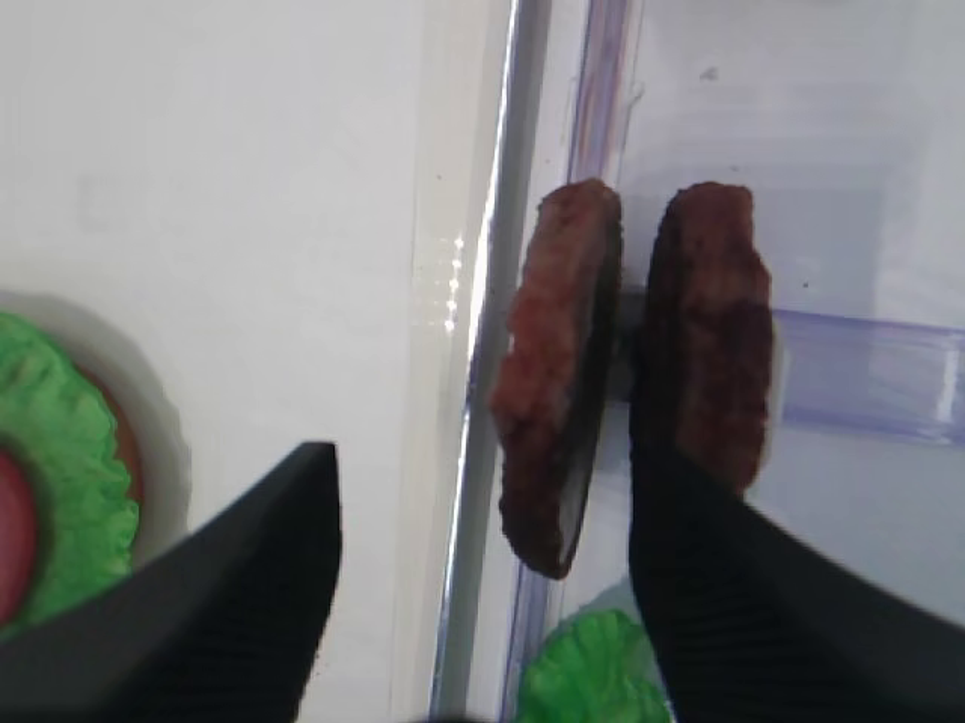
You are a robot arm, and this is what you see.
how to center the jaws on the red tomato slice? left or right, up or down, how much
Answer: Aiming the tool tip at the red tomato slice without moving forward requires 140 mm to the left and 65 mm down.
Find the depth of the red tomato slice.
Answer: From the lens, the red tomato slice is about 224 mm away.
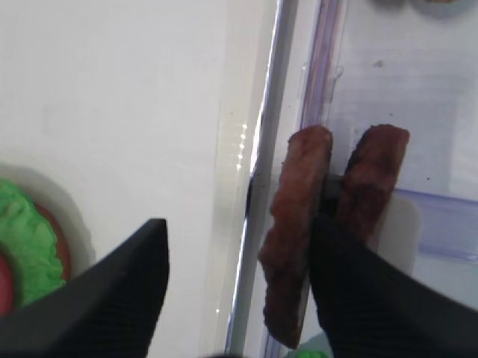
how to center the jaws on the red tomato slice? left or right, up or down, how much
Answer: Aiming the tool tip at the red tomato slice without moving forward requires 134 mm to the left and 66 mm down.
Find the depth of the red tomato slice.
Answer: From the lens, the red tomato slice is about 210 mm away.
